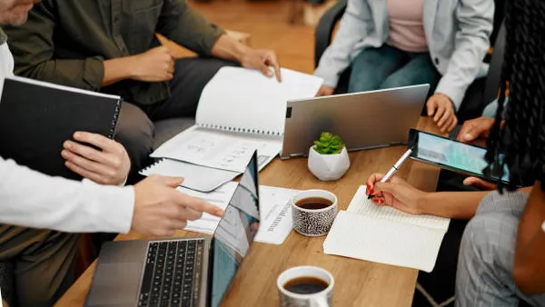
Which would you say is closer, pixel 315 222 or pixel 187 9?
pixel 315 222

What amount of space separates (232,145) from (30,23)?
0.65m

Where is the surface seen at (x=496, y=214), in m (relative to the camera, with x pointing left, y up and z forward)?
(-0.39, -0.11, 1.02)

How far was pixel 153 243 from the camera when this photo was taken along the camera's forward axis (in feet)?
3.62

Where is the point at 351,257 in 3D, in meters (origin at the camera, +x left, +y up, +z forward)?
(-0.14, -0.18, 1.05)

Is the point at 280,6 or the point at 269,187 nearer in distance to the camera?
the point at 269,187

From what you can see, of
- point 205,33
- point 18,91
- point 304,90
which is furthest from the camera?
point 205,33

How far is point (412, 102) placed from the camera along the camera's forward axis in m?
1.40

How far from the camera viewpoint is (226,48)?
1.96m

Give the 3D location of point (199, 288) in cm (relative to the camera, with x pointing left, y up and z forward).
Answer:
(12, -22, 97)

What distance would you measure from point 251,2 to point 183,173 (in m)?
3.96

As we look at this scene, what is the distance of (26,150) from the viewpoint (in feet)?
3.78

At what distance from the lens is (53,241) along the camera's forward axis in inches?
50.6

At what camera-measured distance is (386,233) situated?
1.11m

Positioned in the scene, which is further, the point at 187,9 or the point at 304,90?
the point at 187,9

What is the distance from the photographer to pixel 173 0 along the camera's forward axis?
1947 millimetres

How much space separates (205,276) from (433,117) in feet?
2.94

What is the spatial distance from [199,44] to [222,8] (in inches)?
124

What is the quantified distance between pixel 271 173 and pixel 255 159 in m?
0.38

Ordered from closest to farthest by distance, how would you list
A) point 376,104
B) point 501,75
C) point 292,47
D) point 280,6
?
point 501,75 < point 376,104 < point 292,47 < point 280,6

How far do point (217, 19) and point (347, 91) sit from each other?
2956 mm

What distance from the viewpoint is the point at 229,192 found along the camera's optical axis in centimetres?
129

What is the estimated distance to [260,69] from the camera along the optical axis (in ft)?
5.81
